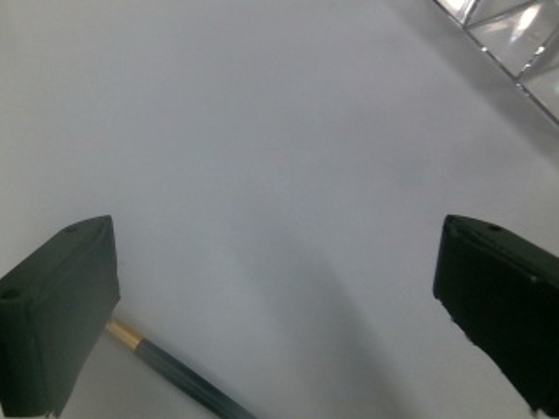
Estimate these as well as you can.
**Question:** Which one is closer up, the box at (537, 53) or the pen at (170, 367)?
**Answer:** the pen

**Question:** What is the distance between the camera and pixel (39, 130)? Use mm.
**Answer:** about 198 mm

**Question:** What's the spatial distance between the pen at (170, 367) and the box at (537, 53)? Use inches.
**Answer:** about 8.4 in

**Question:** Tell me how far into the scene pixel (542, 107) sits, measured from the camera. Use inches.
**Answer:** about 7.8 in

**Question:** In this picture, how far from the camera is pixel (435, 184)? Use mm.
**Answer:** about 184 mm

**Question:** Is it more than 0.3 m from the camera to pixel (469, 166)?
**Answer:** no

